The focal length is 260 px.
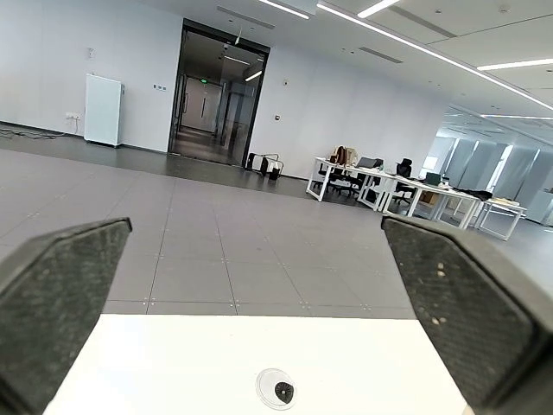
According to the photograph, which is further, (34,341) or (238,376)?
(238,376)

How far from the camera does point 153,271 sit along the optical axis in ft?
5.53

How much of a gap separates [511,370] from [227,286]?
1.76m

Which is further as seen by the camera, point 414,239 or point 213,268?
point 213,268

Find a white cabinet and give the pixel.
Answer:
(103, 110)

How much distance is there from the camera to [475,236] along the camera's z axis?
0.06 meters

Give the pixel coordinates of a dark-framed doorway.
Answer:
(216, 108)

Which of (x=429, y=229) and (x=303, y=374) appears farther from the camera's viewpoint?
(x=303, y=374)

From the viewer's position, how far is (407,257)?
0.266ft

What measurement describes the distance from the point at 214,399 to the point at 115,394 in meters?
0.12

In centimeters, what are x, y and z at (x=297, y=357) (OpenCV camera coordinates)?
(3.9, 22.9, 43.0)

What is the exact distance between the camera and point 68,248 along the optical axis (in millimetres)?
66

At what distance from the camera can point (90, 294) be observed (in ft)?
0.24

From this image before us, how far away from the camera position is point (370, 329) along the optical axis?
551mm

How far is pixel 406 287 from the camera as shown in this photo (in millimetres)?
83

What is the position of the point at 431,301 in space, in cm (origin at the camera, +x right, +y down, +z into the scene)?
(4.3, 2.2, 7.1)

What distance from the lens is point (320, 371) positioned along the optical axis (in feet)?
1.36
